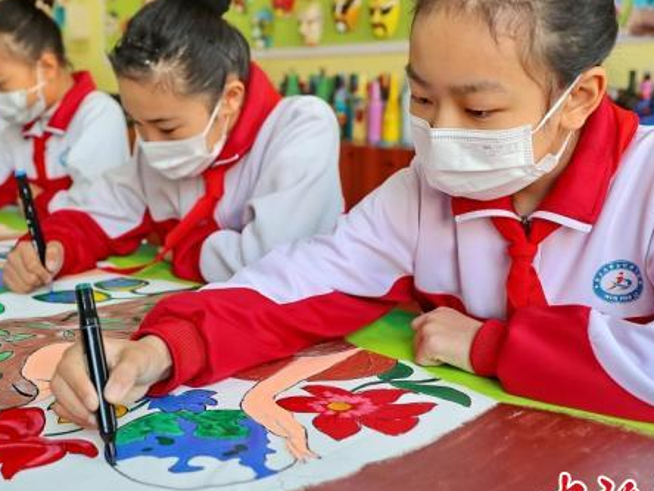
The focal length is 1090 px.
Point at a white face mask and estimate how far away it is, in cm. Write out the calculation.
Pixel: (483, 157)
Opposite edges: (420, 161), (566, 149)
Apparent size = √((566 − 420)² + (161 − 149)²) = 146 px
Actual size ≈ 12.0 cm
Depth = focal length × actual size ÷ apparent size = 1090 × 12.0 ÷ 146 = 89.6 cm
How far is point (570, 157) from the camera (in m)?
0.915
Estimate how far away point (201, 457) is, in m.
0.746
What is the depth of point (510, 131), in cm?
86.9
